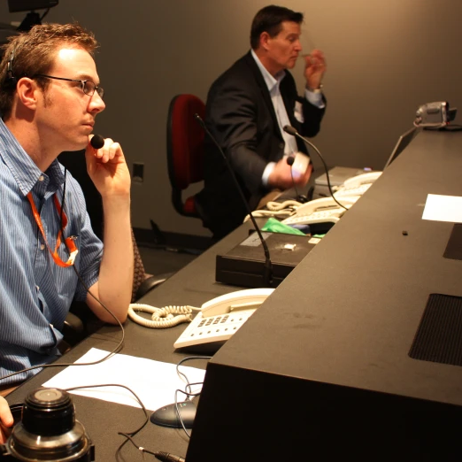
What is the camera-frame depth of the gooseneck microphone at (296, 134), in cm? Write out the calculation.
Edges: (289, 125), (348, 208)
Real span across the view ≈ 30.5 cm
Span in the image = sqrt((348 - 289)^2 + (208 - 125)^2) = 102 px
Focal length ≈ 720 px
Depth = focal length * real span / span in the image = 720 * 30.5 / 102 = 215.3 cm
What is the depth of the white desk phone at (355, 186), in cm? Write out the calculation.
Edges: (333, 193), (382, 172)
Real span across the view ≈ 20.2 cm
Span in the image = sqrt((382 - 333)^2 + (193 - 172)^2) = 53 px
Depth = focal length * real span / span in the image = 720 * 20.2 / 53 = 274.4 cm
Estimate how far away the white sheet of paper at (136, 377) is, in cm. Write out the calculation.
Edges: (42, 385), (204, 370)
Real span across the view ≈ 30.4 cm
Span in the image = sqrt((204 - 42)^2 + (385 - 370)^2) = 163 px
Depth = focal length * real span / span in the image = 720 * 30.4 / 163 = 134.3 cm
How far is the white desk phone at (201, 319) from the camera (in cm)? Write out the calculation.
Edges: (128, 311), (272, 293)
Real span across the view ≈ 30.5 cm
Span in the image = sqrt((272 - 128)^2 + (311 - 293)^2) = 145 px
Depth = focal length * real span / span in the image = 720 * 30.5 / 145 = 151.4 cm
